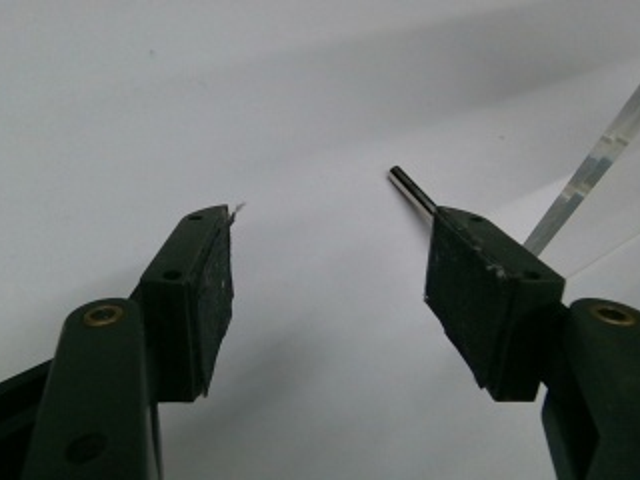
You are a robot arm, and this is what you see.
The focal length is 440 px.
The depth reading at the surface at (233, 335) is 5.3 inches.
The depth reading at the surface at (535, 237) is 7.3 inches.
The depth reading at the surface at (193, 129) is 6.7 inches.
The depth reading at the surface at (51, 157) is 5.9 inches.
